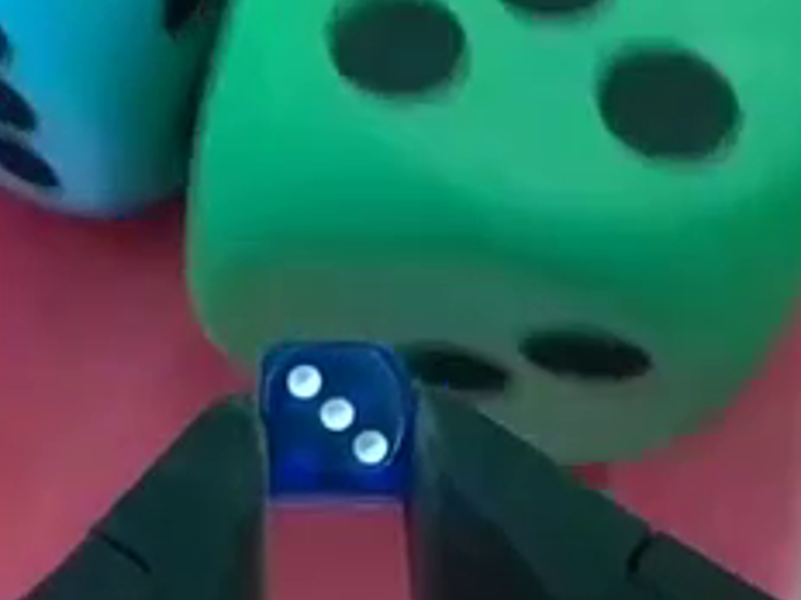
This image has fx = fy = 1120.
<question>Putting the green die at x=523, y=122 into the spot the small blue die at x=340, y=405 currently occupies means moving it which way in the image, left or right?</question>
<answer>left</answer>
<question>Is it true or false that the small blue die at x=340, y=405 lies on the side of the green die at x=523, y=122 opposite the left?</question>
<answer>false</answer>
<question>Would a line sliding down from the top of the photo reach the small blue die at x=340, y=405 before the green die at x=523, y=122?</question>
<answer>no</answer>
